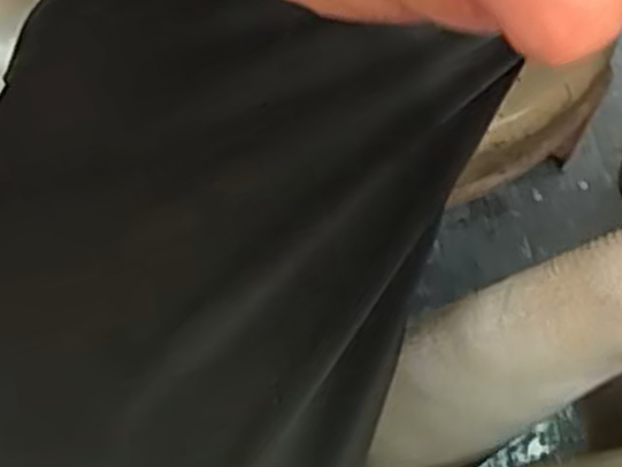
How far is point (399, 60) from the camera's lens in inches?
12.14

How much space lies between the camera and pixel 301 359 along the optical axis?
209 millimetres

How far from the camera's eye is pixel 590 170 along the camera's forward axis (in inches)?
31.34

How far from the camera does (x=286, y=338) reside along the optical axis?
0.212 m

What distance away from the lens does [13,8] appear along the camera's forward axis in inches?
24.56

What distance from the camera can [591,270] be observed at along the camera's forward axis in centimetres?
20.4

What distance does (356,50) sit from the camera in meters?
0.311

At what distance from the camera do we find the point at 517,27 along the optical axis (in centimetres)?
13.9

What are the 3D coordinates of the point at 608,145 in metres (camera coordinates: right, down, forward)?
(0.278, -0.084, 0.807)

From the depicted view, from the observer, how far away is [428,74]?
1.004 feet

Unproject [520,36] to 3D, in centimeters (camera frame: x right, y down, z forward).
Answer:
(3.4, -3.3, 14.1)

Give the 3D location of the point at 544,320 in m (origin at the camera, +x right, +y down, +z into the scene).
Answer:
(0.060, 0.022, 0.225)
